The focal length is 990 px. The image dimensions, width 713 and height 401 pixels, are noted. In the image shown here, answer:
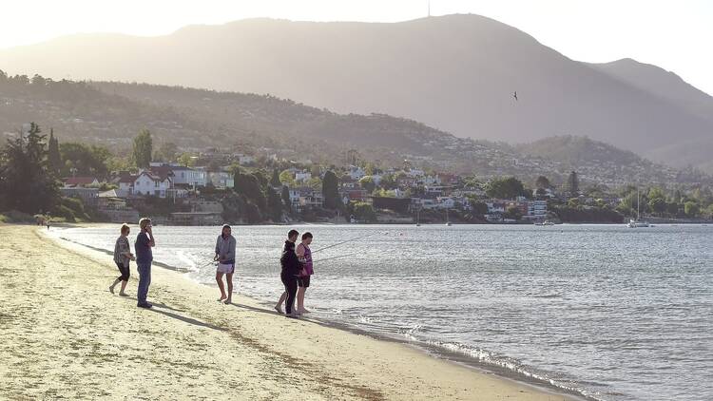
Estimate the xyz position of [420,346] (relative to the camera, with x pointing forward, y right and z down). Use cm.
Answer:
(2056, 133, 303)

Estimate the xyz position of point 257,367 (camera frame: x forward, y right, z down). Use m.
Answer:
(14.77, -1.48, 2.49)

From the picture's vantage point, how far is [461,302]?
32.5m

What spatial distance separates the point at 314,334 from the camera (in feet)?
66.1

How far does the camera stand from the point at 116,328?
17.0 m

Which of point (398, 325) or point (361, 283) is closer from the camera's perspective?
point (398, 325)

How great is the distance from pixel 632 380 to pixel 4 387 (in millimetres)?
11192

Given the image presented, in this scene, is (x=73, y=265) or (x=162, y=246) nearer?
(x=73, y=265)

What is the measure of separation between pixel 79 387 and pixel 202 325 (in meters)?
7.61

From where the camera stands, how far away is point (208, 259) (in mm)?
54312

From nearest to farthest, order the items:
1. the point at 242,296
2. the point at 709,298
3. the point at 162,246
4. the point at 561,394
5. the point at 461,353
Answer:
the point at 561,394 < the point at 461,353 < the point at 242,296 < the point at 709,298 < the point at 162,246

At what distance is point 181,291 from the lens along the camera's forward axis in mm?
27922

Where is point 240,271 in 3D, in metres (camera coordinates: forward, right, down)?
(46.69, -5.49, 3.34)

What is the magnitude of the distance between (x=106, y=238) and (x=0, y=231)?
508 inches

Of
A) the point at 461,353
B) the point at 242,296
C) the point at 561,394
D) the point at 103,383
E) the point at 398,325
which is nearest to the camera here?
the point at 103,383

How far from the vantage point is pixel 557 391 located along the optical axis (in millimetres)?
16109

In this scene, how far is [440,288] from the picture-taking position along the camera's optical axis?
39.3 meters

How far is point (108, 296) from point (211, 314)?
2.60 metres

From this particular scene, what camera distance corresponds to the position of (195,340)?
16797 millimetres

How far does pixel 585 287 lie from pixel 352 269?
14.1 metres

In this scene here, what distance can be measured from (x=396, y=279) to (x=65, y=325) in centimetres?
2912

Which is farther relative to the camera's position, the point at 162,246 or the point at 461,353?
the point at 162,246

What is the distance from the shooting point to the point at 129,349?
14.8 m
